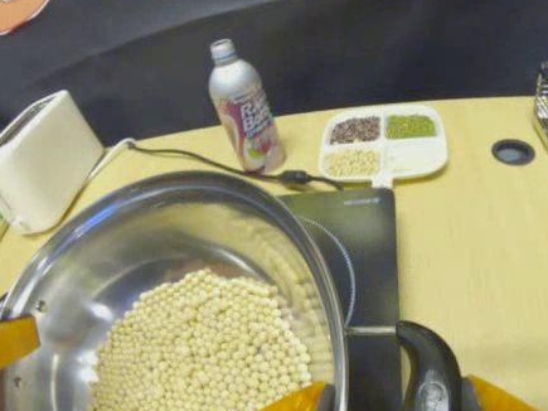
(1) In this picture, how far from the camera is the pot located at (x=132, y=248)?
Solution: 270 millimetres from the camera.
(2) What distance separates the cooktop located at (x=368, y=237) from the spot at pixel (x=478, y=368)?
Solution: About 150 millimetres, straight-line.
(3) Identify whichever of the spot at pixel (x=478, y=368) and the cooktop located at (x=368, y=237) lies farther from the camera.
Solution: It's the cooktop located at (x=368, y=237).
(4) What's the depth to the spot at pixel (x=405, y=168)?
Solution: That's 428 millimetres.
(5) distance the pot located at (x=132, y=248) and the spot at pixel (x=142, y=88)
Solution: About 574 millimetres, straight-line.
